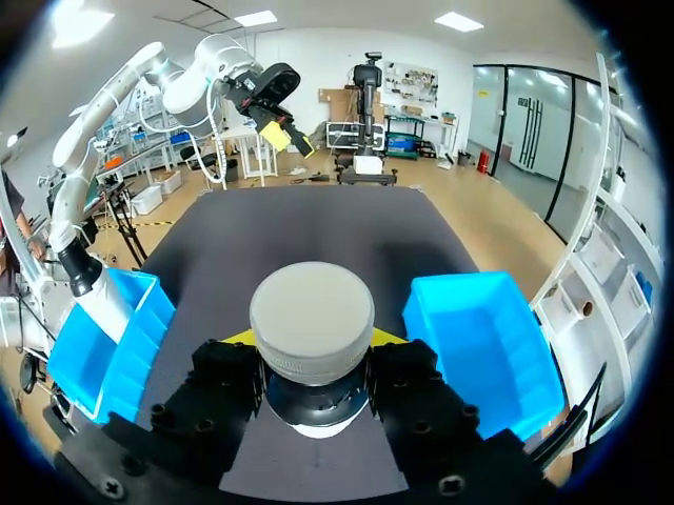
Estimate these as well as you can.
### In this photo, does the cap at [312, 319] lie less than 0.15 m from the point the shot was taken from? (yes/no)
yes

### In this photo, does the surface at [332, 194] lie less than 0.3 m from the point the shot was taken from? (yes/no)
no

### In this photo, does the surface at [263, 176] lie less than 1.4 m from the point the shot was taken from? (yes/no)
no

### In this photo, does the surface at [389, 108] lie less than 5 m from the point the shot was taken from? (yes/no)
yes

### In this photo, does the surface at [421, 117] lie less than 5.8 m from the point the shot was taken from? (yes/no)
yes

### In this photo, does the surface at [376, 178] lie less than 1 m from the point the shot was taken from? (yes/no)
no

